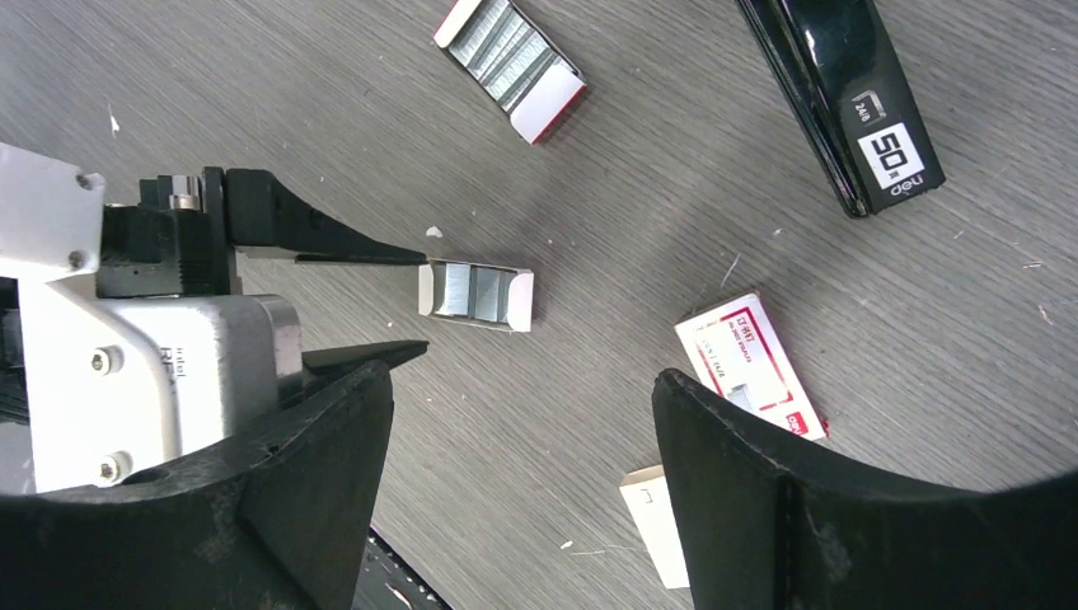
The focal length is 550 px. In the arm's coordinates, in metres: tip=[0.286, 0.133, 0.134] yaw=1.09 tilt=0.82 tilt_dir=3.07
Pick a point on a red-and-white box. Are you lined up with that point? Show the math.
Red-and-white box: pixel (727, 336)
Where the gripper would land if lowered straight down: (625, 315)
Offset right in the picture ~ 0.048 m
Offset up in the picture ~ -0.003 m
Picture right, in the arm's axes = (cos(yaw), sin(yaw)) = (cos(1.09), sin(1.09)) = (0.462, 0.887)
Picture up, in the arm's axes = (-sin(yaw), cos(yaw)) = (-0.887, 0.462)
Move = offset right * picture right + offset up * picture up = 0.048 * (0.462, 0.887) + (-0.003) * (-0.887, 0.462) = (0.025, 0.041) m
Goal = tip + move = (0.286, 0.133) + (0.025, 0.041) = (0.311, 0.174) m
Length of the move = sqrt(0.025**2 + 0.041**2) = 0.048 m
Lined up (within 0.02 m)? 0.048 >= 0.02, so no
